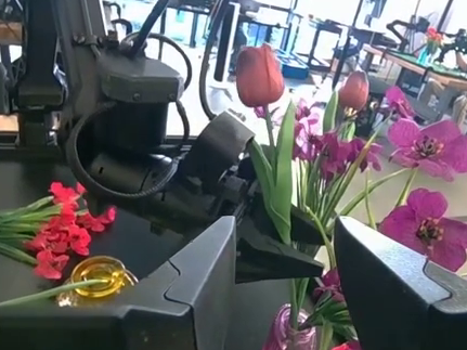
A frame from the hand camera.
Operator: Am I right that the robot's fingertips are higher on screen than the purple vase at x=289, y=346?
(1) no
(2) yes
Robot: 2
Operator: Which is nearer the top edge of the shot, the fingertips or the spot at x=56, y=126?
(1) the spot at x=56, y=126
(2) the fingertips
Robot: 1
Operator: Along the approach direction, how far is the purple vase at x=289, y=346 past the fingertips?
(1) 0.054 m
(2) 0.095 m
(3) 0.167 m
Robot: 3
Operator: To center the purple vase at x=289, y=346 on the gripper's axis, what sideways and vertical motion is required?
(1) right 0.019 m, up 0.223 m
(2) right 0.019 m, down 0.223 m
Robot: 2
